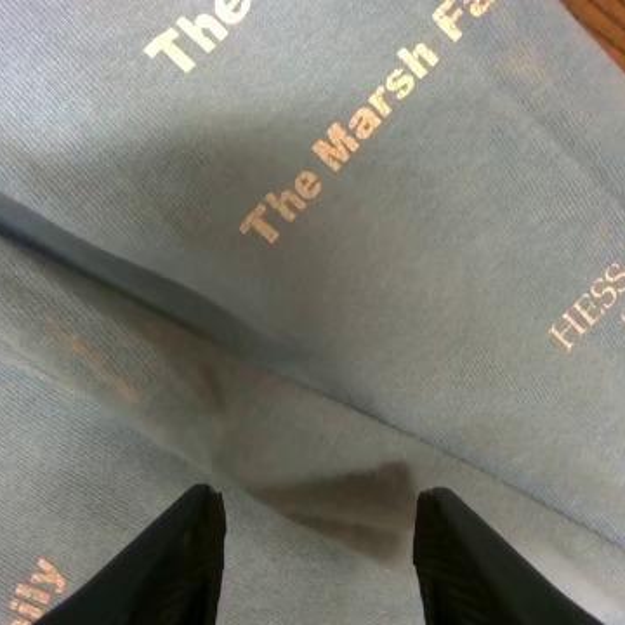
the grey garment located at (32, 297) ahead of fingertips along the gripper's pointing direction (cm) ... 2.3
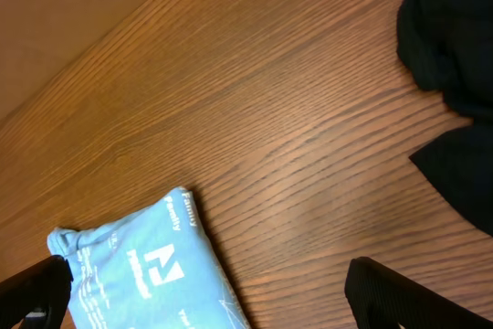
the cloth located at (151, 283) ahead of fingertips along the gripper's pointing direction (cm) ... 17.8
